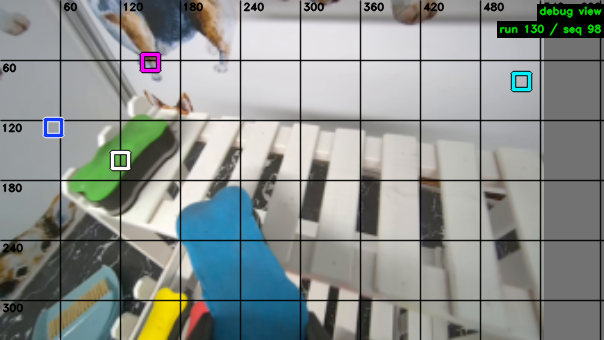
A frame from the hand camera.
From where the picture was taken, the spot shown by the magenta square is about fifty-four centimetres away.
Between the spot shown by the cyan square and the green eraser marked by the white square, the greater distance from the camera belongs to the spot shown by the cyan square.
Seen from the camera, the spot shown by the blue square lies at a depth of forty-nine centimetres.
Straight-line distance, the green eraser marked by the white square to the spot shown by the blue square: fifty centimetres.
